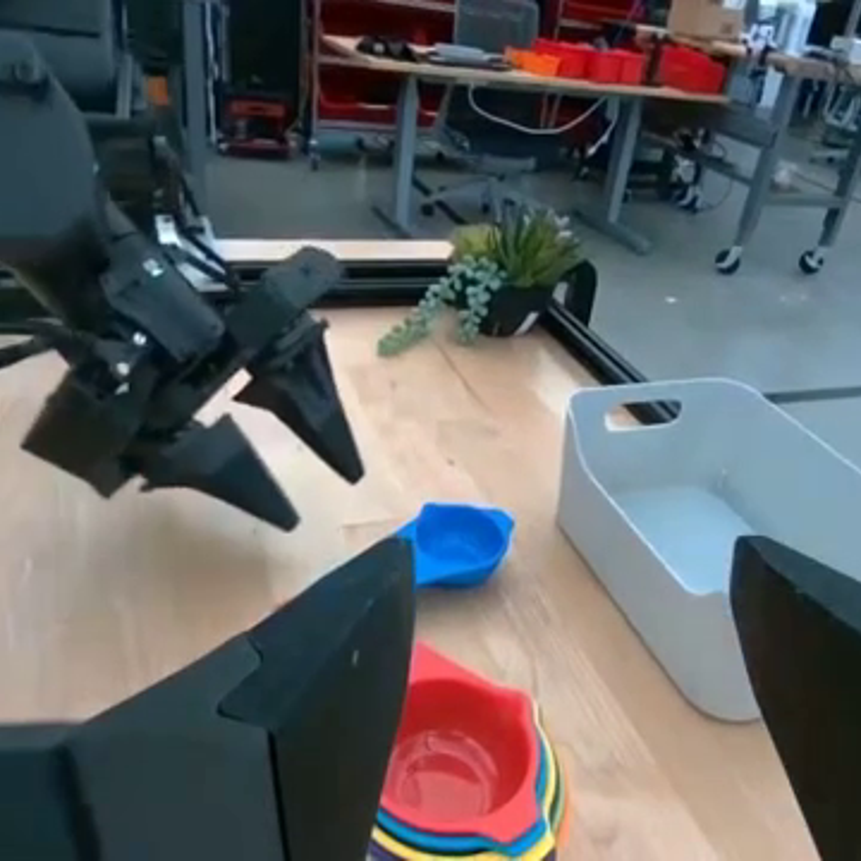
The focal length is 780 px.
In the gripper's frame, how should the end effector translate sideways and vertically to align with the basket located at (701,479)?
right: 12.8 cm; down: 15.5 cm

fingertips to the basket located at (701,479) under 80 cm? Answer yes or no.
yes

